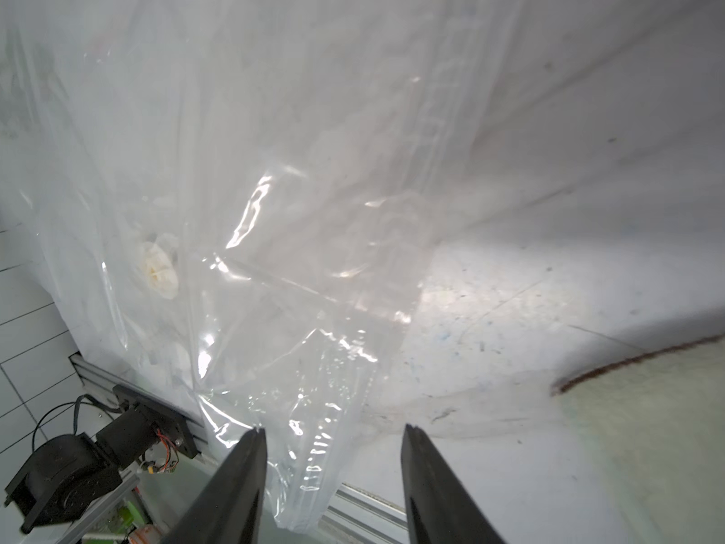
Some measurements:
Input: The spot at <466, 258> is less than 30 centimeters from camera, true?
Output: yes
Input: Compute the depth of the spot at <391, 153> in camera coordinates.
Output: about 14.5 centimeters
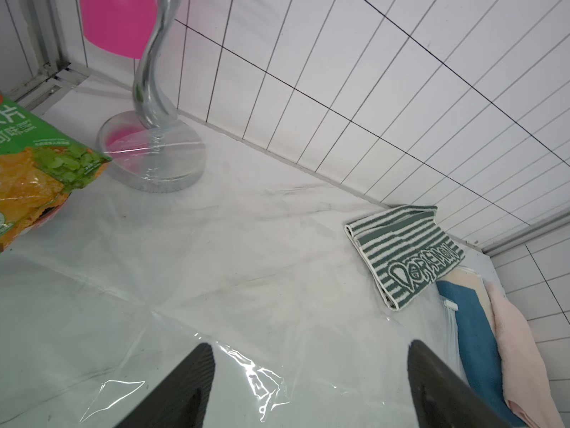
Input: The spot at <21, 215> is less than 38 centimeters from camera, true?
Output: yes
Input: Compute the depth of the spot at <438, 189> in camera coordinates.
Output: about 56.9 centimeters
